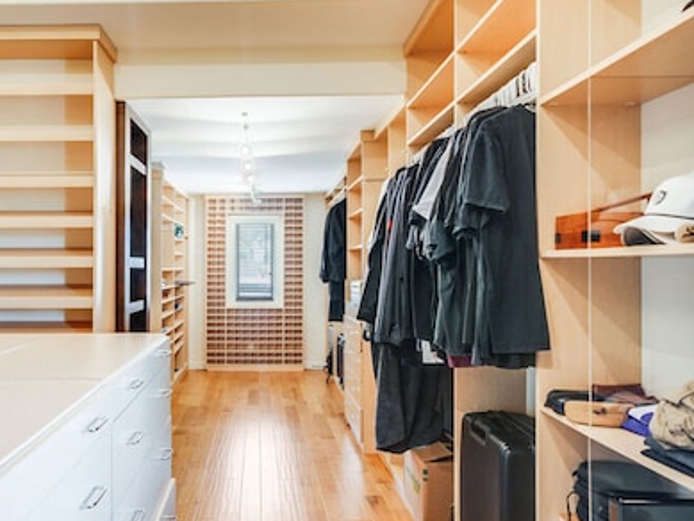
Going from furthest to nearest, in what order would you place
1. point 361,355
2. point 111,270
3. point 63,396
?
1. point 361,355
2. point 111,270
3. point 63,396

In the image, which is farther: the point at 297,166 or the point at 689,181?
the point at 297,166

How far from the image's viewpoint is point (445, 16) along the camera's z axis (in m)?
2.58

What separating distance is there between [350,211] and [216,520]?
8.98 ft

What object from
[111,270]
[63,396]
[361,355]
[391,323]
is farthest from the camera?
[361,355]

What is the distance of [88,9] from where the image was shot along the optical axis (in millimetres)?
2346

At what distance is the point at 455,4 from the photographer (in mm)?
2271

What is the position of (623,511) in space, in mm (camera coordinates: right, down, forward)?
(635, 590, 1393)

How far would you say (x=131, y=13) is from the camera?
7.87 feet

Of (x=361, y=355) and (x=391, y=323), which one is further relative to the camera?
(x=361, y=355)

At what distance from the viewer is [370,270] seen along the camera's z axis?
2.80m

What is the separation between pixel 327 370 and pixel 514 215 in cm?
502

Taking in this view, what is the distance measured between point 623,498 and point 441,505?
1.30 meters

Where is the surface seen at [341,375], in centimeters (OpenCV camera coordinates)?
(-7, 111, 532)

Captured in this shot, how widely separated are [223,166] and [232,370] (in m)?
2.77

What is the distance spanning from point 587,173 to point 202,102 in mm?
2111

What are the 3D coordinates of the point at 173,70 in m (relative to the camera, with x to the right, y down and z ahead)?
(-0.93, -1.02, 2.87)

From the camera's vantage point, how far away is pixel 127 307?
2.90 metres

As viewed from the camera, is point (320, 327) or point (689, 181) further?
point (320, 327)

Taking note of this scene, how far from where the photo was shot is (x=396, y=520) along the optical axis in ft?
8.93

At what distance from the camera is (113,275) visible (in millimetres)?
2795

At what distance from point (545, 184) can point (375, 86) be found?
62.2 inches

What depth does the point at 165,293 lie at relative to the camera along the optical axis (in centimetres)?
531
